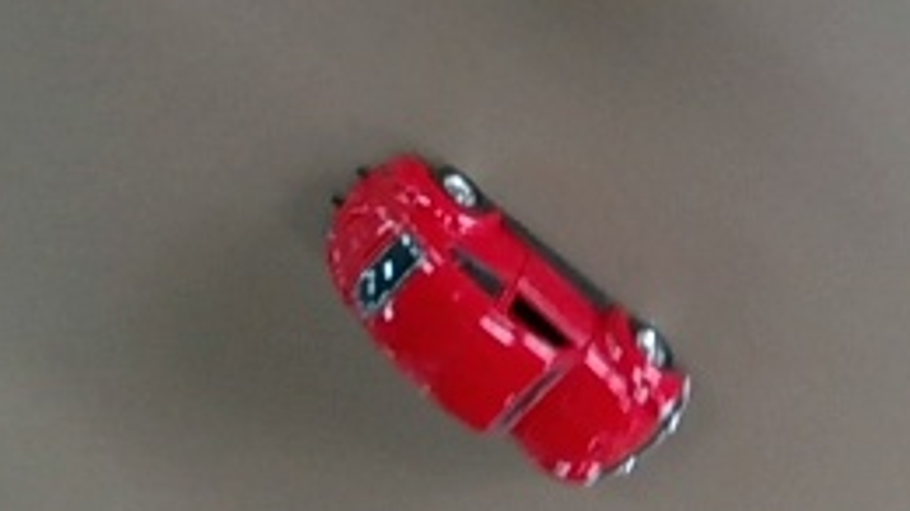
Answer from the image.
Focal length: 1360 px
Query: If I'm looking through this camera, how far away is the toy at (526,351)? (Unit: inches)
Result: 13.5 in
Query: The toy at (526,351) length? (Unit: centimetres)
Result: 10.4 cm
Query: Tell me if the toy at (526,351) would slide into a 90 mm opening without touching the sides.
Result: Yep
